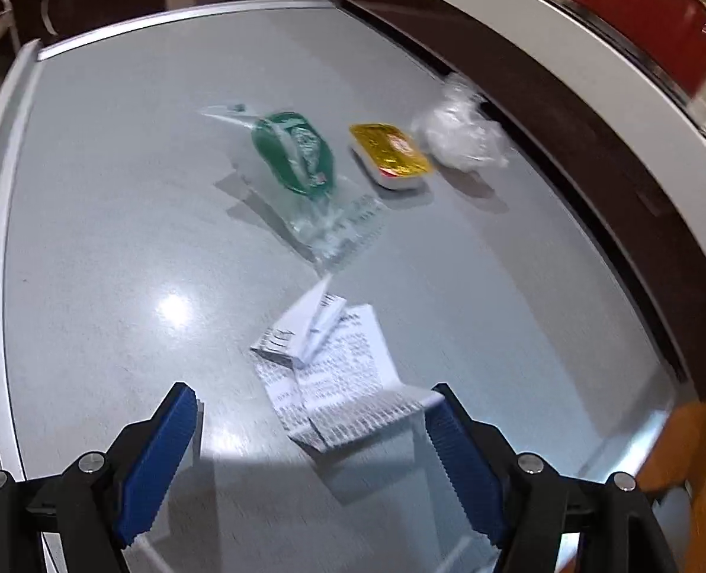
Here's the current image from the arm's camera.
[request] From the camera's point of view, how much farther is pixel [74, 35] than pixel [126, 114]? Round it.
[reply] About 0.51 metres.
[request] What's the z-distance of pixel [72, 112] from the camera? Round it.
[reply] Close to 0.18 metres.
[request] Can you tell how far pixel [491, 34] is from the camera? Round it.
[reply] Approximately 0.21 metres.
